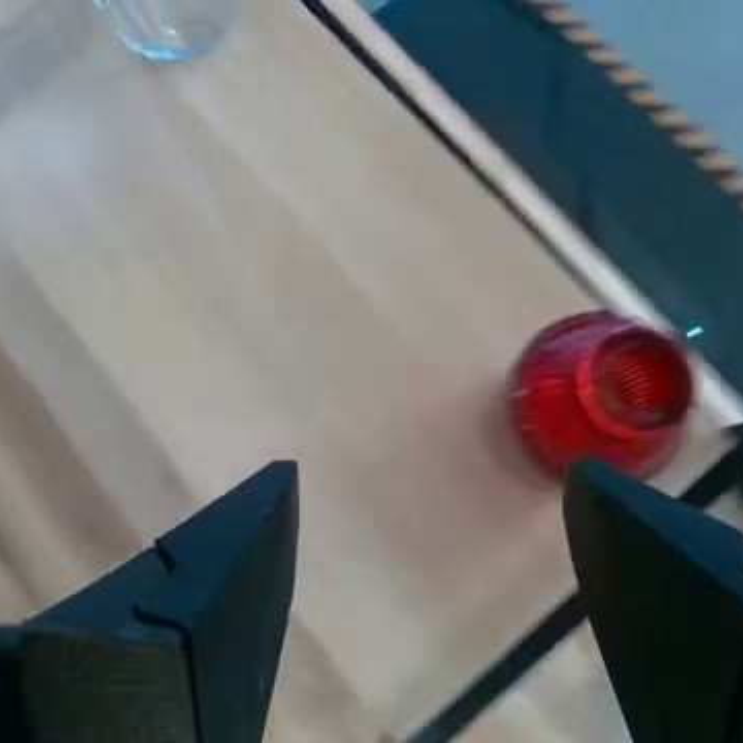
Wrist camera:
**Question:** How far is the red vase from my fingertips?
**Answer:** Estimated at 9.8 cm.

